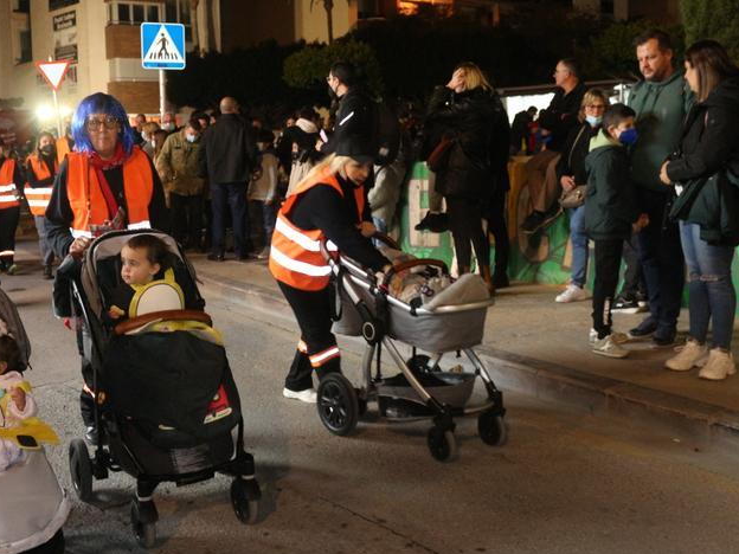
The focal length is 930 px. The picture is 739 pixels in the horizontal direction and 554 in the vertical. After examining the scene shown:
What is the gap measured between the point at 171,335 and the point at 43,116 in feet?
133

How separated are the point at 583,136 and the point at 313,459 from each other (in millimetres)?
3942

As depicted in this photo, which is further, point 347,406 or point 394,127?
point 394,127

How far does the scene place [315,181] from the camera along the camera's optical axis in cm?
572

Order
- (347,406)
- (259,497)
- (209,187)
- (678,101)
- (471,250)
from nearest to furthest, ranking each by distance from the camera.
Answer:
(259,497) < (347,406) < (678,101) < (471,250) < (209,187)

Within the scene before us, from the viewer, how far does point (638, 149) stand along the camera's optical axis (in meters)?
7.17

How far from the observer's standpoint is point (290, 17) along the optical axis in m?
49.8

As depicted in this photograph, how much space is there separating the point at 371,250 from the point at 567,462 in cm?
166

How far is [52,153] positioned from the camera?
12.8 m

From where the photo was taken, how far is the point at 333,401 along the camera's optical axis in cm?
580

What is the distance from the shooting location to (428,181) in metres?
10.3

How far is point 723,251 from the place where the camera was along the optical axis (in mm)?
6342

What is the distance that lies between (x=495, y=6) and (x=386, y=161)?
58.2m

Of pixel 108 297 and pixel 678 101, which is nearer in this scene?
pixel 108 297

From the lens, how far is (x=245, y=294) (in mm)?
10340

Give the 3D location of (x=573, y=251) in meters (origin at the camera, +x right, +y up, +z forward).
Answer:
(1.95, 0.24, 9.01)

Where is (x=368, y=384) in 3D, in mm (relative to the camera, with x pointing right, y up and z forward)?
(-5, -655, 5701)

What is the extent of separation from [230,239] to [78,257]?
9773 millimetres

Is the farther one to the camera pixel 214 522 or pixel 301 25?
pixel 301 25

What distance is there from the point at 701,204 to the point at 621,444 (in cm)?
171

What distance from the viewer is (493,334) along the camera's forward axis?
7857 mm

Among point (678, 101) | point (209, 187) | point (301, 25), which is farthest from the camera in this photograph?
point (301, 25)

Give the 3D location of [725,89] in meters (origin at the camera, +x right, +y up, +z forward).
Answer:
(2.28, 1.20, 6.10)
